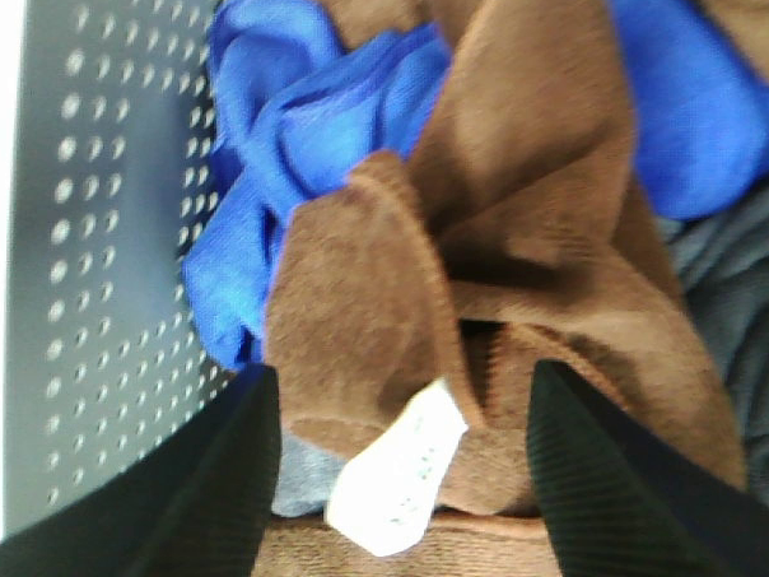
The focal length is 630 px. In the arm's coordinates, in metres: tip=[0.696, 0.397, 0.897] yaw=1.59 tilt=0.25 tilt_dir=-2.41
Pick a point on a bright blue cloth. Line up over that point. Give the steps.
Bright blue cloth: at (315, 107)
Going straight down, the gripper lands at: (406, 393)
Error right in the image ≈ -0.036 m
Error up in the image ≈ 0.059 m
Image right, in the arm's axes = (cos(yaw), sin(yaw)) = (cos(1.59), sin(1.59)) = (-0.019, 1.000)
Image up, in the arm's axes = (-sin(yaw), cos(yaw)) = (-1.000, -0.019)
Move = error right × image right + error up × image up = -0.036 × (-0.019, 1.000) + 0.059 × (-1.000, -0.019) = (-0.058, -0.037) m
Target = tip + move = (0.696, 0.397) + (-0.058, -0.037) = (0.638, 0.360) m
Distance to move = √((-0.058)² + (-0.037)²) = 0.069 m
Lined up already (within 0.02 m)? 0.069 ≥ 0.02, so no
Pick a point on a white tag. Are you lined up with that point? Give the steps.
White tag: at (402, 469)
Going straight down, the gripper lands at: (406, 393)
Error right in the image ≈ 0.000 m
Error up in the image ≈ -0.013 m
Image right, in the arm's axes = (cos(yaw), sin(yaw)) = (cos(1.59), sin(1.59)) = (-0.019, 1.000)
Image up, in the arm's axes = (-sin(yaw), cos(yaw)) = (-1.000, -0.019)
Move = error right × image right + error up × image up = 0.000 × (-0.019, 1.000) + (-0.013) × (-1.000, -0.019) = (0.013, 0.000) m
Target = tip + move = (0.696, 0.397) + (0.013, 0.000) = (0.709, 0.397) m
Distance to move = √(0.013² + 0.000²) = 0.013 m
Lined up (within 0.02 m)? 0.013 < 0.02, so yes
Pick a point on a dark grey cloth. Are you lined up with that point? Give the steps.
Dark grey cloth: at (749, 322)
Going straight down, the gripper lands at: (406, 393)
Error right in the image ≈ 0.095 m
Error up in the image ≈ -0.003 m
Image right, in the arm's axes = (cos(yaw), sin(yaw)) = (cos(1.59), sin(1.59)) = (-0.019, 1.000)
Image up, in the arm's axes = (-sin(yaw), cos(yaw)) = (-1.000, -0.019)
Move = error right × image right + error up × image up = 0.095 × (-0.019, 1.000) + (-0.003) × (-1.000, -0.019) = (0.001, 0.095) m
Target = tip + move = (0.696, 0.397) + (0.001, 0.095) = (0.697, 0.492) m
Distance to move = √(0.001² + 0.095²) = 0.095 m
Lined up (within 0.02 m)? 0.095 ≥ 0.02, so no
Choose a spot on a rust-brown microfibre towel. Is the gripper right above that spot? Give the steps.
Rust-brown microfibre towel: at (531, 220)
Going straight down, the gripper lands at: (406, 393)
Error right in the image ≈ 0.025 m
Error up in the image ≈ 0.033 m
Image right, in the arm's axes = (cos(yaw), sin(yaw)) = (cos(1.59), sin(1.59)) = (-0.019, 1.000)
Image up, in the arm's axes = (-sin(yaw), cos(yaw)) = (-1.000, -0.019)
Move = error right × image right + error up × image up = 0.025 × (-0.019, 1.000) + 0.033 × (-1.000, -0.019) = (-0.033, 0.024) m
Target = tip + move = (0.696, 0.397) + (-0.033, 0.024) = (0.663, 0.421) m
Distance to move = √((-0.033)² + 0.024²) = 0.041 m
Lined up (within 0.02 m)? 0.041 ≥ 0.02, so no
